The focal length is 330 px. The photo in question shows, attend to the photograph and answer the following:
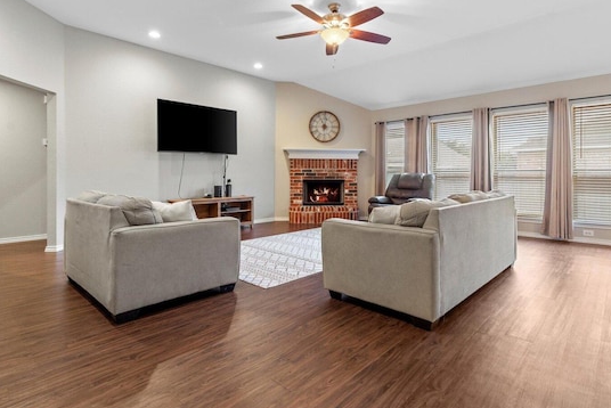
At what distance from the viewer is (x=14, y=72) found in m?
3.88

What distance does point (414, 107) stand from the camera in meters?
6.68

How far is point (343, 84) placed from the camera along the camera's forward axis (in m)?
6.47

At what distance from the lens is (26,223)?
5.21 meters

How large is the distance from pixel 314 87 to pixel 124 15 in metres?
3.71

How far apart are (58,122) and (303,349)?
4.55 metres

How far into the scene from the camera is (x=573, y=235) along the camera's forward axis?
4.85 m

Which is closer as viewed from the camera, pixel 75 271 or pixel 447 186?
pixel 75 271

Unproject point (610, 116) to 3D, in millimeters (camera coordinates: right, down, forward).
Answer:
(4551, -1300, 4523)

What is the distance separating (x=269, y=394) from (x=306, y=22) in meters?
4.11

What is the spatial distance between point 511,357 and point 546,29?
4.07 m

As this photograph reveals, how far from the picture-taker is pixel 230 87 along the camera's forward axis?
6259 millimetres

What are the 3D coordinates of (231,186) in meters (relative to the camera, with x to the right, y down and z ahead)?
(-1.40, -0.35, 6.37)

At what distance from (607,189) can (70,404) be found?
21.2 feet

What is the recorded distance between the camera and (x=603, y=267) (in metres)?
3.43

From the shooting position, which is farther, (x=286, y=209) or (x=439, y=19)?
(x=286, y=209)

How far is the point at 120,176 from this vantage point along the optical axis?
507 centimetres

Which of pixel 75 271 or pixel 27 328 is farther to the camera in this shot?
pixel 75 271

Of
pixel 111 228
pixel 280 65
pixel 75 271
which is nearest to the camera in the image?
pixel 111 228

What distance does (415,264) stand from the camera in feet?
6.90

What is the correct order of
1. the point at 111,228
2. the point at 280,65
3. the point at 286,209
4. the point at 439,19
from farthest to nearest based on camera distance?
the point at 286,209
the point at 280,65
the point at 439,19
the point at 111,228

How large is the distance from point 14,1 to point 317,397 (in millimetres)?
5142

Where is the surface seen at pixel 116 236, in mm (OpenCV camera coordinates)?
(-1251, 213, 2269)
